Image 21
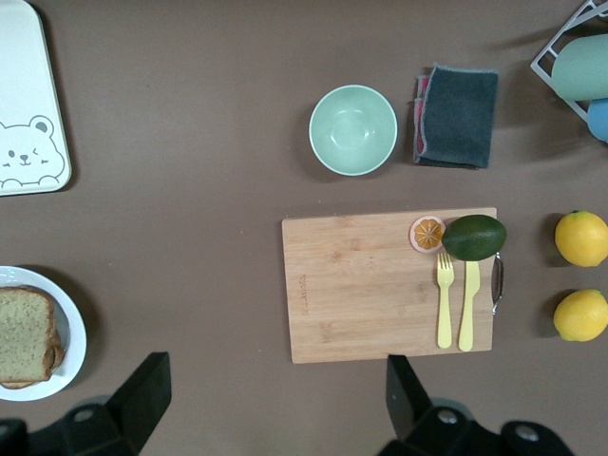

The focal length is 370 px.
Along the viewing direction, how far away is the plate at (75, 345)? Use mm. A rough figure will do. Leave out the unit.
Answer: 573
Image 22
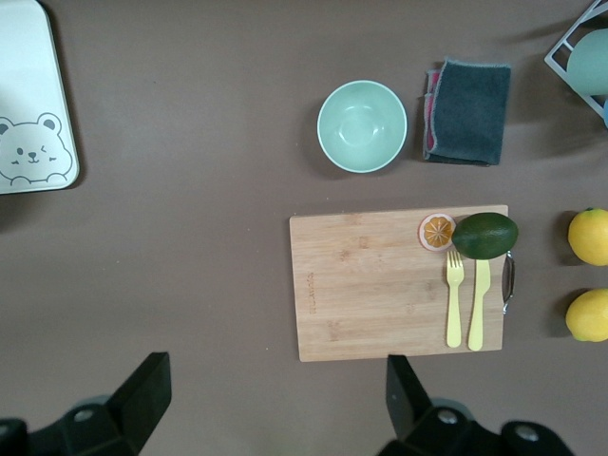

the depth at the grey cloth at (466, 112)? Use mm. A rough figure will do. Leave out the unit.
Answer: 517
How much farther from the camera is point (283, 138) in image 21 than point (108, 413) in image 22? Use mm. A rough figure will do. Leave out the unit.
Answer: 441
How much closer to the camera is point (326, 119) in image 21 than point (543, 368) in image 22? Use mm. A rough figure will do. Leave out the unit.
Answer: 88
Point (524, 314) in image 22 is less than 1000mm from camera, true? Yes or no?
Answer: yes
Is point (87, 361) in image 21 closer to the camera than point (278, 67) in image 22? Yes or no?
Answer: no
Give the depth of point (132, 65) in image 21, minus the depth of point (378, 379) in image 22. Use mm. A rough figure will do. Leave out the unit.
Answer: -82
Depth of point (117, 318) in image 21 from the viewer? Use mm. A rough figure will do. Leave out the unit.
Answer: 598
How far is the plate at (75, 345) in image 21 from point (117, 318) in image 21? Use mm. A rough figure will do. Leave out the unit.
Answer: 69
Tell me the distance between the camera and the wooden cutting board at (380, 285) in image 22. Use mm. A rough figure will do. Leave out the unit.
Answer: 572
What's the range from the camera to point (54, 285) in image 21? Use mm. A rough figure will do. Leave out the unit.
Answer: 553
